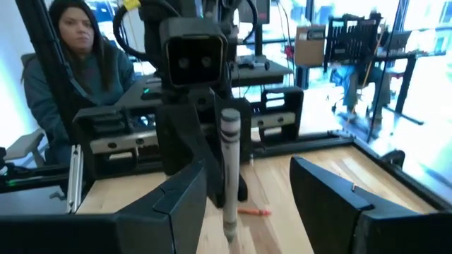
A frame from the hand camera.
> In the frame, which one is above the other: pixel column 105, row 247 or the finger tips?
The finger tips.
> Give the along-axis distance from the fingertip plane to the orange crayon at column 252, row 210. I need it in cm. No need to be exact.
Approx. 28 cm.
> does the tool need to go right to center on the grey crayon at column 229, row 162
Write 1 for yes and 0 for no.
0
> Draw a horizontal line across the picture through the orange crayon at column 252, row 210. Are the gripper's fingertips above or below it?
Above.
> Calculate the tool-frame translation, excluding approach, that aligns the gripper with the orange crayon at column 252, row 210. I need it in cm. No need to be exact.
Right by 3 cm / down by 27 cm.
